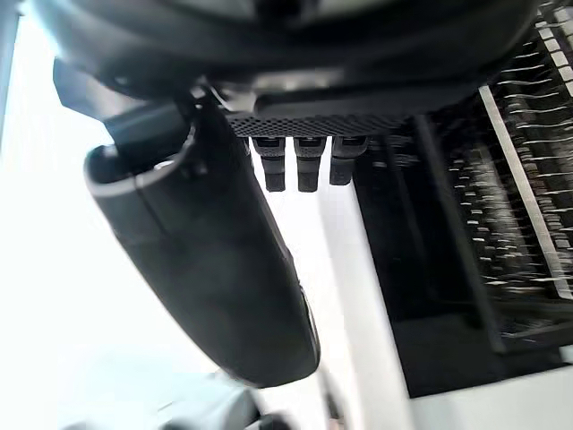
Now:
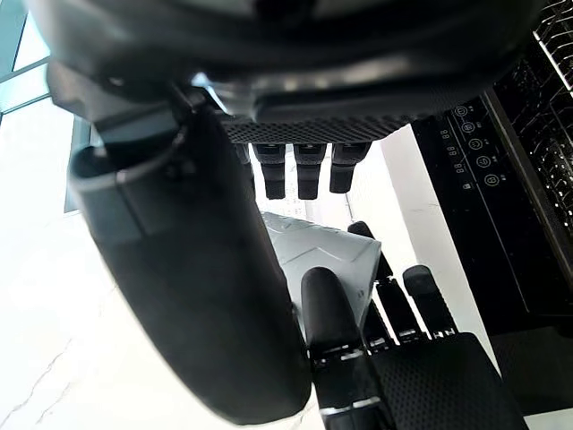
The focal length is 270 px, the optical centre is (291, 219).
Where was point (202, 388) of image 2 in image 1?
on the gripper
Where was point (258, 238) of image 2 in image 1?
on the gripper
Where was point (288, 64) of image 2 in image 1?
on the gripper
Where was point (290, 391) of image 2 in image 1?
on the gripper
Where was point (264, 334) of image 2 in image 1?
on the gripper
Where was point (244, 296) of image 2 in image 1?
on the gripper
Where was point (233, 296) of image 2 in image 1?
on the gripper
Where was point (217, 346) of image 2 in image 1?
on the gripper
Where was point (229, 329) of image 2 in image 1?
on the gripper
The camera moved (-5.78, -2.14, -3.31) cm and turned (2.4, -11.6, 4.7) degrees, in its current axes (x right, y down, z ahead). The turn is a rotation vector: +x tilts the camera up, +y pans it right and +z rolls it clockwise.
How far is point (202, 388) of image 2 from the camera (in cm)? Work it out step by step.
Match in image 1: it moves with the camera, so can't triangulate
Depth ≈ 6.8 cm
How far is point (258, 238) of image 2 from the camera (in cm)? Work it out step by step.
Match in image 1: it moves with the camera, so can't triangulate
Depth ≈ 6.1 cm
